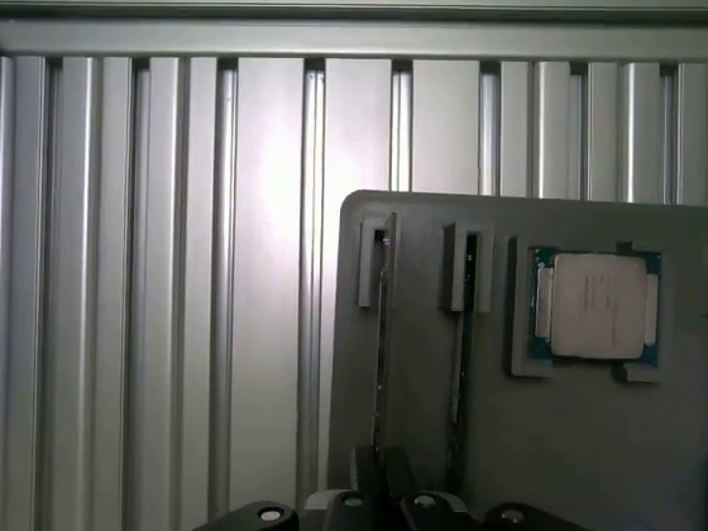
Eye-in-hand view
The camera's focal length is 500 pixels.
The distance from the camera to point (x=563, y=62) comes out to 22.8 cm.
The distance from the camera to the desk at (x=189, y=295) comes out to 22.2 cm.
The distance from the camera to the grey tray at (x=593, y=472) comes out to 21.3 cm.
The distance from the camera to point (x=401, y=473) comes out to 13.1 cm.
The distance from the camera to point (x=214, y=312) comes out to 22.4 cm.
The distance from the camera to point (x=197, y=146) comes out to 22.5 cm.
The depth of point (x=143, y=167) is 22.7 cm.
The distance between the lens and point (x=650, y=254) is 20.6 cm.
